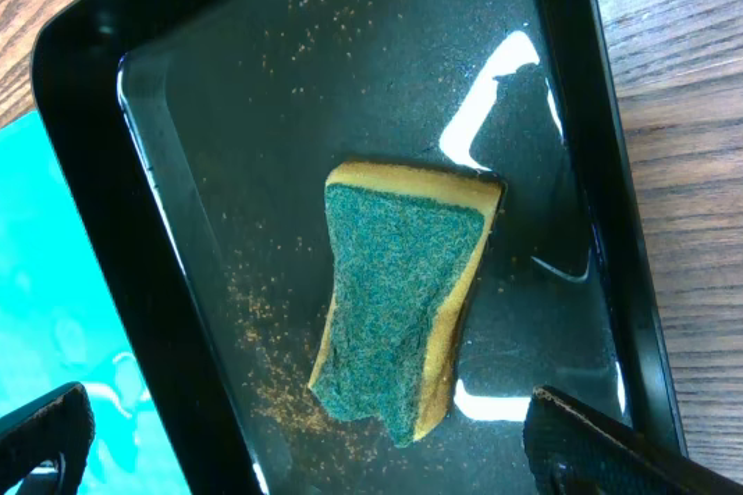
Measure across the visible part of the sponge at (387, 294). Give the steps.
True size ~ 9.4 cm
Opposite edges: (356, 419), (420, 167)
Size in pixels = sqrt((420 - 356)**2 + (419 - 167)**2) = 260 px
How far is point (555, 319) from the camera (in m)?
0.152
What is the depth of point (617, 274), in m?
0.137
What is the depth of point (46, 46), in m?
0.170
